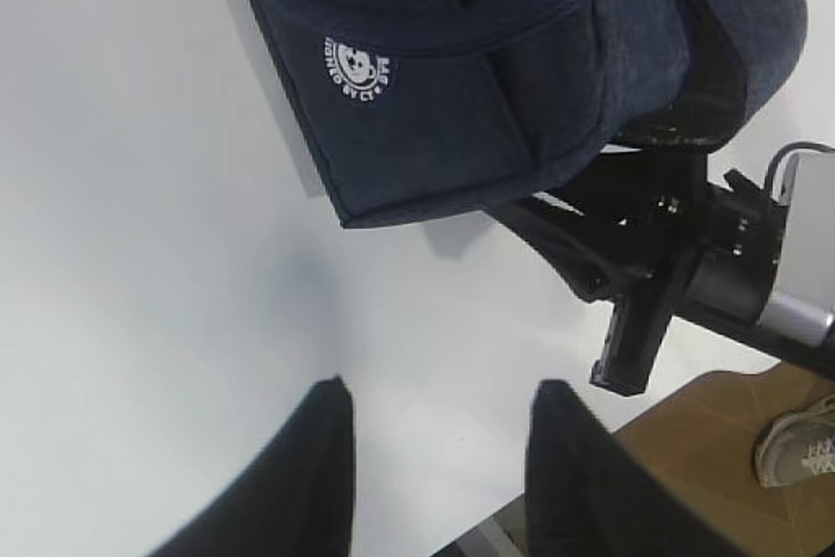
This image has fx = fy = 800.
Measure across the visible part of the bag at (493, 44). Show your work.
Physical span: about 22.2 cm
Edge pixels: (268, 44), (801, 44)
Span in the image = 801 - 268 = 533 px
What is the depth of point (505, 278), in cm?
45.2
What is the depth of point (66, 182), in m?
0.345
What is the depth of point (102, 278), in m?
0.352
